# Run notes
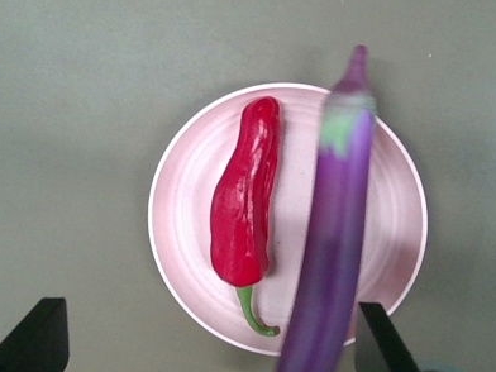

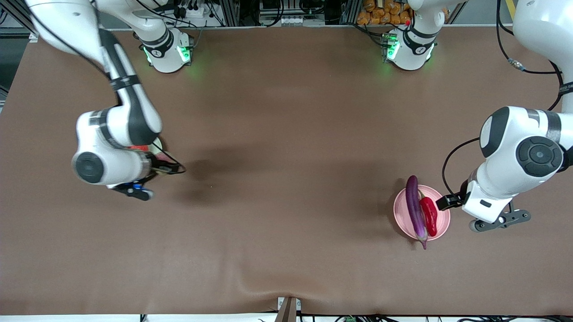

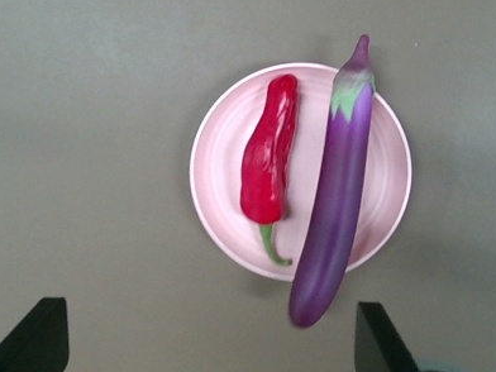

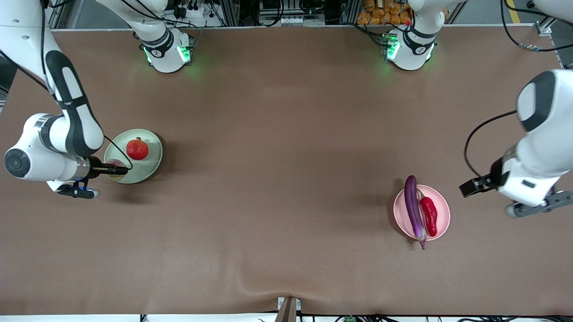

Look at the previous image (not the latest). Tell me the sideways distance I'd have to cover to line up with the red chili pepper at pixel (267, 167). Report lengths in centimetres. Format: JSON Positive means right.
{"right_cm": 3.1}
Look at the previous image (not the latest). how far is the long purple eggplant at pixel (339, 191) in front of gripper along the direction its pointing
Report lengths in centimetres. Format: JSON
{"value_cm": 24.4}
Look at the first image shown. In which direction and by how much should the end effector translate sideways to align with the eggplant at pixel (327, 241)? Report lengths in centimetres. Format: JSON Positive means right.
{"right_cm": 6.4}
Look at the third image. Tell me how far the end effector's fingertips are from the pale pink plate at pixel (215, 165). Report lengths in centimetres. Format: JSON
{"value_cm": 29.9}
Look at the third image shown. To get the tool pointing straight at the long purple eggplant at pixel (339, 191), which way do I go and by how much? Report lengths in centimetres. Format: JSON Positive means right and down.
{"right_cm": 9.0, "down_cm": -0.2}
